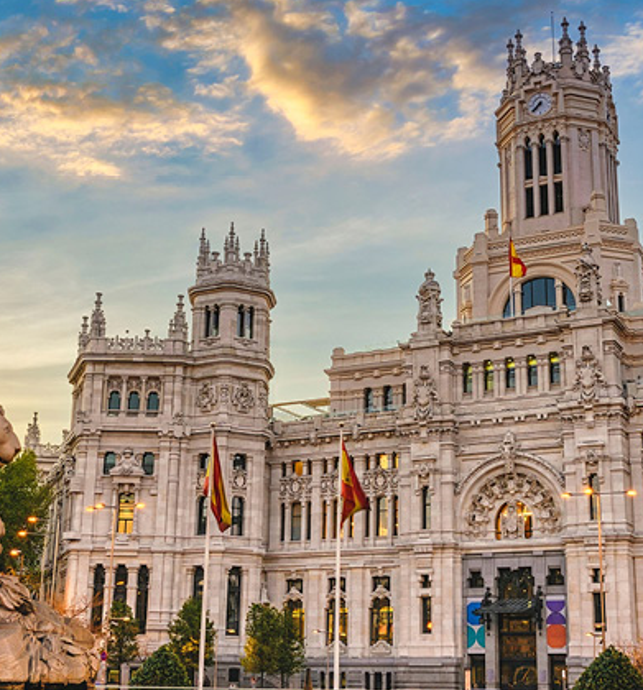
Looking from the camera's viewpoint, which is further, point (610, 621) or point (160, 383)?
point (160, 383)

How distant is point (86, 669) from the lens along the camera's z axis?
1074 cm

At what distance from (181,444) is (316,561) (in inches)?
503

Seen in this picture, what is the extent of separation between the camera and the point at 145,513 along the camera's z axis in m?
74.5

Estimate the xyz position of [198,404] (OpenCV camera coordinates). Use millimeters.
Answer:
(-8996, 4424, 76882)

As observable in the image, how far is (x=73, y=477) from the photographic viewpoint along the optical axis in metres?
76.4

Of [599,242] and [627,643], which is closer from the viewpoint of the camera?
[627,643]

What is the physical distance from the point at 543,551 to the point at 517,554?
184 cm

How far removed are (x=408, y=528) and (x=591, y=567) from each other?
13102 millimetres

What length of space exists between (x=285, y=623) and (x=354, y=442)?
15.3 m

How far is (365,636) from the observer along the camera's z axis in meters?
70.6

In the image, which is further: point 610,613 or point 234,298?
point 234,298

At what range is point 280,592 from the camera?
7492cm

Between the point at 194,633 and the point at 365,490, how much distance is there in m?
16.4

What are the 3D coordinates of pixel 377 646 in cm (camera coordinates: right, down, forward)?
(380, 2049, 7000)

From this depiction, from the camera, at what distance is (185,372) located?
7730cm

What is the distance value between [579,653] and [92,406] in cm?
3823

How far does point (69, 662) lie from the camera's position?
34.4 ft

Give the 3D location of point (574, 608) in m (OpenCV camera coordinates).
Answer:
(15.87, 16.57, 63.83)

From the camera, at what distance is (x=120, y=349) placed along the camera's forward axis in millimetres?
78187

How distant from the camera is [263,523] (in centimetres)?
7621
